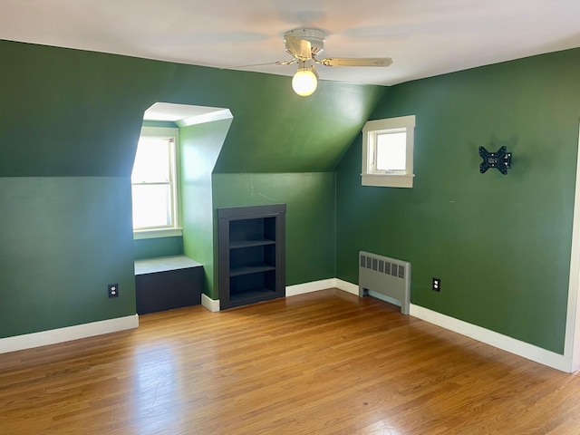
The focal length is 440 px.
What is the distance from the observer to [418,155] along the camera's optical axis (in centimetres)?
423

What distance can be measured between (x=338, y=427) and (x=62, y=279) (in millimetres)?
2644

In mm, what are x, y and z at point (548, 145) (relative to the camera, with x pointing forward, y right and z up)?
(3209, 1900, 529)

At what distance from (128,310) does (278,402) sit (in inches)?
75.7

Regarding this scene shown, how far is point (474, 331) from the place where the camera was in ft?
12.6

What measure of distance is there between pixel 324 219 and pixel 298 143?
3.74ft

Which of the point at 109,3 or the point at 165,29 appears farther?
the point at 165,29

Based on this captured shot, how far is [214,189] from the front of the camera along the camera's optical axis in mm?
4469

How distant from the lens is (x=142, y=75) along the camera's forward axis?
3213 mm

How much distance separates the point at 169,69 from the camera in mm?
3250

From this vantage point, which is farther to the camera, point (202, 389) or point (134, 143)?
point (134, 143)

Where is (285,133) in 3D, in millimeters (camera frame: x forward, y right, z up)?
(4359, -41, 836)

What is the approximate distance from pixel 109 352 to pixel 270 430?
172 cm

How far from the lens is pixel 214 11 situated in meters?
2.16

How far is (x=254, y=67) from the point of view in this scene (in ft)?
11.3

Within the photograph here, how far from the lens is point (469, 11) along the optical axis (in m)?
2.19

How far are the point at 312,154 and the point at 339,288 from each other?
1.71 meters

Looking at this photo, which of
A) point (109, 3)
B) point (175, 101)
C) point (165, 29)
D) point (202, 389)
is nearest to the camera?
point (109, 3)

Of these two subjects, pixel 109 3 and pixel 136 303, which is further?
pixel 136 303

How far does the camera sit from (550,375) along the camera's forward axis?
3170 millimetres

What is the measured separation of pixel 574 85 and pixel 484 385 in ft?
7.15

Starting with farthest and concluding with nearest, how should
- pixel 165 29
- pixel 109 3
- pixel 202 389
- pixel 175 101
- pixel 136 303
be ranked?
pixel 136 303, pixel 175 101, pixel 202 389, pixel 165 29, pixel 109 3

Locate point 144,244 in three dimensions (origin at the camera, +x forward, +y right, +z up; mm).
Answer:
(4980, -1658, -305)
